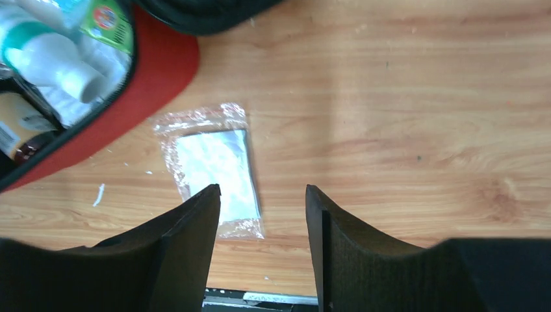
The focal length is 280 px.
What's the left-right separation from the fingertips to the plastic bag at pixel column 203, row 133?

left 5.7 cm

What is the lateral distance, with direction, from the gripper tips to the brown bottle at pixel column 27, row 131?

left 20.9 cm

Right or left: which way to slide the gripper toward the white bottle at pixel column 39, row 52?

left

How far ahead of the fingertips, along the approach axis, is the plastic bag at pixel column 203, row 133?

about 9.8 cm

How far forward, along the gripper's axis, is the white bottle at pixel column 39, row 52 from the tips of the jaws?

about 10.9 cm

